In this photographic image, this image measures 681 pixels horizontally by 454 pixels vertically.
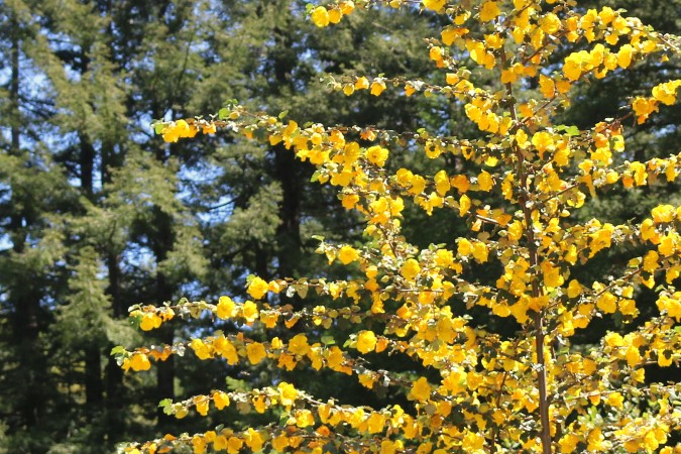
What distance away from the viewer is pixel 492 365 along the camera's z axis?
3.41 meters

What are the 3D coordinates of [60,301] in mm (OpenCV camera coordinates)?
(-3416, 896, 16539)

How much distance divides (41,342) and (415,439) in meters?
13.7

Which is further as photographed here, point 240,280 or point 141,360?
point 240,280

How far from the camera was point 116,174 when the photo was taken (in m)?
16.0

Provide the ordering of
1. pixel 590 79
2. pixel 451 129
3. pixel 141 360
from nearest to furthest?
1. pixel 141 360
2. pixel 590 79
3. pixel 451 129

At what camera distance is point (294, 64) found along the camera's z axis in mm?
17744

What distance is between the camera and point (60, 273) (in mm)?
16585

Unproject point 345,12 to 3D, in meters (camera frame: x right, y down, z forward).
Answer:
(0.01, -0.60, 3.68)

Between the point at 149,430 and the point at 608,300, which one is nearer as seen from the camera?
the point at 608,300

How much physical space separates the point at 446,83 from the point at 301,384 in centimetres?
933

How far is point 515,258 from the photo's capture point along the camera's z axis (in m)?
3.31

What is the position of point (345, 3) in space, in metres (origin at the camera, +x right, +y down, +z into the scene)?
(0.01, -0.61, 3.57)

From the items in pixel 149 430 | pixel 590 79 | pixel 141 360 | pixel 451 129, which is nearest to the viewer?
pixel 141 360

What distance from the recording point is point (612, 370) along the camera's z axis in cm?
348

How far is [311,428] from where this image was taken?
3.44m

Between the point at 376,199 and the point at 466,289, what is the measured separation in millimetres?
414

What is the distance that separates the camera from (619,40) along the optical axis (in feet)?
11.9

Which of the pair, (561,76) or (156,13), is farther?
(156,13)

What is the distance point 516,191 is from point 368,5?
2.11 ft

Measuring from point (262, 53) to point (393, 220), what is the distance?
13908 mm

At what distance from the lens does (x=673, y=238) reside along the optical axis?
3.27 m

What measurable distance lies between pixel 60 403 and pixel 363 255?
46.0 feet
